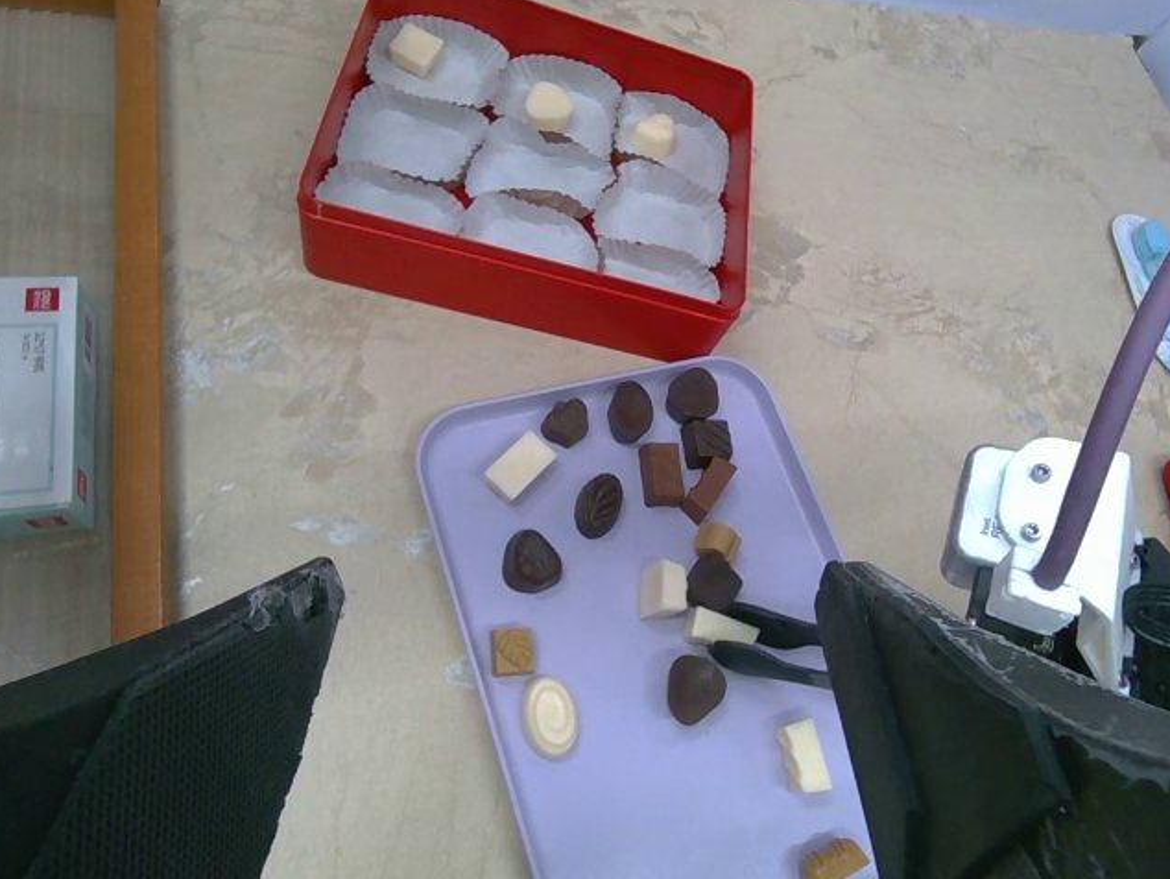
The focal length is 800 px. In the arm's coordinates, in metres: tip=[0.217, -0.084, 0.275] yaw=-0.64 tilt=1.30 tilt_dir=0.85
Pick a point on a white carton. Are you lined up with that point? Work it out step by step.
White carton: pixel (2, 482)
Where the gripper would land if lowered straight down: (465, 730)
Gap right in the image ≈ -0.196 m
Gap up in the image ≈ 0.081 m
Image right, in the arm's axes = (cos(yaw), sin(yaw)) = (cos(-0.64), sin(-0.64)) = (0.802, -0.597)
Image up, in the arm's axes = (-sin(yaw), cos(yaw)) = (0.597, 0.802)
Move = gap right × image right + gap up × image up = -0.196 × (0.802, -0.597) + 0.081 × (0.597, 0.802) = (-0.109, 0.182) m
Goal = tip + move = (0.217, -0.084) + (-0.109, 0.182) = (0.108, 0.098) m
Length of the move = √((-0.109)² + 0.182²) = 0.212 m
Lined up (within 0.02 m)? 0.212 ≥ 0.02, so no
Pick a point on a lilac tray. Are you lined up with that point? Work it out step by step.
Lilac tray: pixel (667, 800)
Where the gripper would land if lowered straight down: (465, 730)
Gap right in the image ≈ 0.100 m
Gap up in the image ≈ -0.029 m
Image right, in the arm's axes = (cos(yaw), sin(yaw)) = (cos(-0.64), sin(-0.64)) = (0.802, -0.597)
Image up, in the arm's axes = (-sin(yaw), cos(yaw)) = (0.597, 0.802)
Move = gap right × image right + gap up × image up = 0.100 × (0.802, -0.597) + (-0.029) × (0.597, 0.802) = (0.063, -0.083) m
Goal = tip + move = (0.217, -0.084) + (0.063, -0.083) = (0.280, -0.167) m
Length of the move = √(0.063² + (-0.083)²) = 0.104 m
Lined up (within 0.02 m)? 0.104 ≥ 0.02, so no
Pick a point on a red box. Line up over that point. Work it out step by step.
Red box: pixel (373, 252)
Where the gripper would land if lowered straight down: (465, 730)
Gap right in the image ≈ -0.075 m
Gap up in the image ≈ 0.235 m
Image right, in the arm's axes = (cos(yaw), sin(yaw)) = (cos(-0.64), sin(-0.64)) = (0.802, -0.597)
Image up, in the arm's axes = (-sin(yaw), cos(yaw)) = (0.597, 0.802)
Move = gap right × image right + gap up × image up = -0.075 × (0.802, -0.597) + 0.235 × (0.597, 0.802) = (0.080, 0.233) m
Goal = tip + move = (0.217, -0.084) + (0.080, 0.233) = (0.297, 0.149) m
Length of the move = √(0.080² + 0.233²) = 0.246 m
Lined up already (within 0.02 m)? 0.246 ≥ 0.02, so no
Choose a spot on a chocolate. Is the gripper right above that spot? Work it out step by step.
Chocolate: pixel (530, 564)
Where the gripper would land if lowered straight down: (465, 730)
Gap right in the image ≈ 0.023 m
Gap up in the image ≈ 0.080 m
Image right, in the arm's axes = (cos(yaw), sin(yaw)) = (cos(-0.64), sin(-0.64)) = (0.802, -0.597)
Image up, in the arm's axes = (-sin(yaw), cos(yaw)) = (0.597, 0.802)
Move = gap right × image right + gap up × image up = 0.023 × (0.802, -0.597) + 0.080 × (0.597, 0.802) = (0.066, 0.050) m
Goal = tip + move = (0.217, -0.084) + (0.066, 0.050) = (0.283, -0.034) m
Length of the move = √(0.066² + 0.050²) = 0.083 m
Lined up (within 0.02 m)? 0.083 ≥ 0.02, so no
